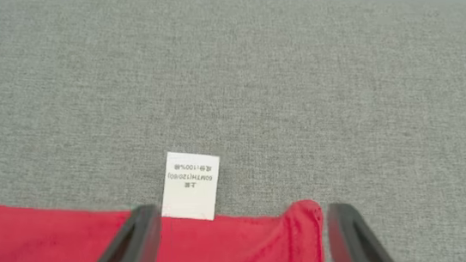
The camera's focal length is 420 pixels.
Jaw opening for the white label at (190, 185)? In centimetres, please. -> 2.6 cm.
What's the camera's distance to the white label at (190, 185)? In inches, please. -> 8.3 in.
